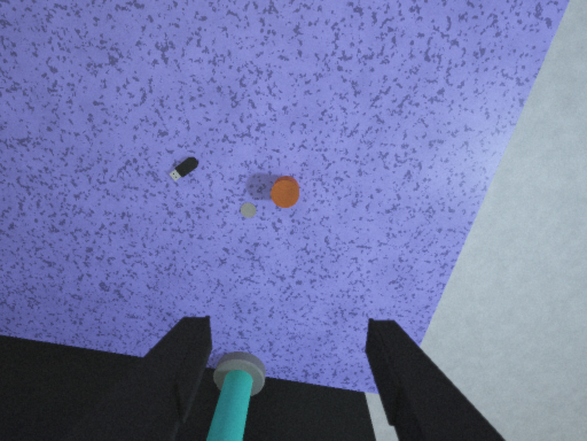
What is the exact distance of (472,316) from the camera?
1475 millimetres

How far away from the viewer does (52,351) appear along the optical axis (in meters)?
0.63

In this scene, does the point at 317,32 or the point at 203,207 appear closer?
the point at 317,32

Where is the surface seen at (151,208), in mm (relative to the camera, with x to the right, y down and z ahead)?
(-204, -17, 390)

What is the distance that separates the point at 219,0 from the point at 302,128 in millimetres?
166

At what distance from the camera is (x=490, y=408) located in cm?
170.2

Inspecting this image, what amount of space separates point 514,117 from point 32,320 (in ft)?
2.60

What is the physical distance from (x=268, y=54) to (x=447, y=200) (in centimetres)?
30.1

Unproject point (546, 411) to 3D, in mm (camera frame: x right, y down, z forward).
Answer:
(1590, 1201, 1700)

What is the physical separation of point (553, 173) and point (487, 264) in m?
0.49

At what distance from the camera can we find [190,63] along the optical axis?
32.7cm

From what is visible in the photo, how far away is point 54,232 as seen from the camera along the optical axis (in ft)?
1.33

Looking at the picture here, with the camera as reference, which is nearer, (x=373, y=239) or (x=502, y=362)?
(x=373, y=239)

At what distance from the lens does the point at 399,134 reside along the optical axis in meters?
0.35

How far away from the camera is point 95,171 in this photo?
14.73 inches

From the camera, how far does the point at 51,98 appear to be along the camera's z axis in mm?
344
